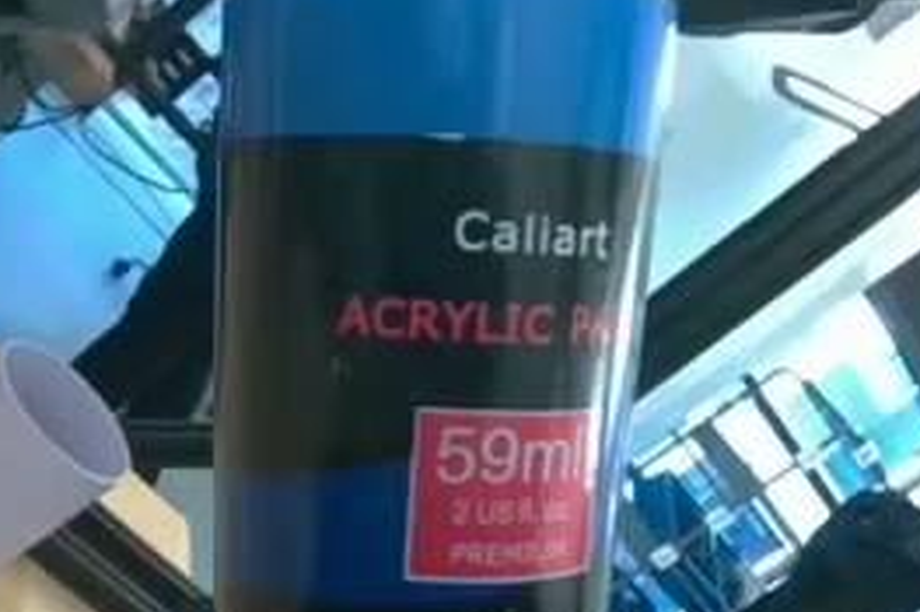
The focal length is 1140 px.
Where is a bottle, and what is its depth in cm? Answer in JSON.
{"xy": [449, 29], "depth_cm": 7.3}
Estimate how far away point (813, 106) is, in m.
4.236
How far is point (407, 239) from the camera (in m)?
0.076
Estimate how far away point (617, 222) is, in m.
0.079
